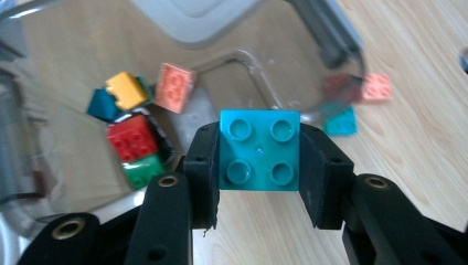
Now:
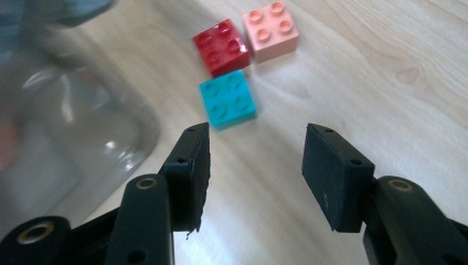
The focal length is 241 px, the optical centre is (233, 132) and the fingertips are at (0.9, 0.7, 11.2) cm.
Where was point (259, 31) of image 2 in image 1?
[370, 88]
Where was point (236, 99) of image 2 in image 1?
[348, 122]
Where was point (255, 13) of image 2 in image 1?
[371, 76]
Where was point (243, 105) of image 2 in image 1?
[350, 127]
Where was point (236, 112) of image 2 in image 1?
[346, 129]
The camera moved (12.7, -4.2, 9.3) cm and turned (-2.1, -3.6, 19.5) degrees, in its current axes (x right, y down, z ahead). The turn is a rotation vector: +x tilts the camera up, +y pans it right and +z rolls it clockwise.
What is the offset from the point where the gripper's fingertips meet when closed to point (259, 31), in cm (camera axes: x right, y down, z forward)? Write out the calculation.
In image 1: (370, 88)
Lens distortion: small
With the camera's turn undone = (370, 88) rotated by (2.1, 3.6, -19.5) degrees = (367, 29)
Parallax in x = 367 - 259 = 108 px
Pixels from centre = 367 - 233 = 134 px
Depth = (focal length * move right - pixels from centre * move ahead) / parallax = (241 * 12.7 - 134 * 9.3) / 108 = (3060.7 - 1246.2) / 108 = 1814.5 / 108 = 16.8 cm
Right of the camera = (x - centre x) * depth / focal length = (259 - 233) * 16.8 / 241 = 1.8 cm
Down from the camera = (y - centre y) * depth / focal length = (31 - 132) * 16.8 / 241 = -7.0 cm
Offset = (right, down, depth) - fingertips = (1.8, -7.0, 16.8) - (0.9, 0.7, 11.2) = (0.9, -7.7, 5.6) cm
Is that point where the fingertips would close? no
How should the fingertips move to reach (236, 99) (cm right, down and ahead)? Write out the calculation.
In image 1: (348, 122)
Lens distortion: small
With the camera's turn undone = (348, 122) rotated by (2.1, 3.6, -19.5) degrees = (356, 71)
Parallax in x = 356 - 236 = 120 px
Pixels from centre = 356 - 233 = 123 px
Depth = (focal length * move right - pixels from centre * move ahead) / parallax = (241 * 12.7 - 123 * 9.3) / 120 = (3060.7 - 1143.9) / 120 = 1916.8 / 120 = 16.0 cm
Right of the camera = (x - centre x) * depth / focal length = (236 - 233) * 16.0 / 241 = 0.2 cm
Down from the camera = (y - centre y) * depth / focal length = (99 - 132) * 16.0 / 241 = -2.2 cm
Offset = (right, down, depth) - fingertips = (0.2, -2.2, 16.0) - (0.9, 0.7, 11.2) = (-0.7, -2.9, 4.8) cm
Is that point where the fingertips would close? no
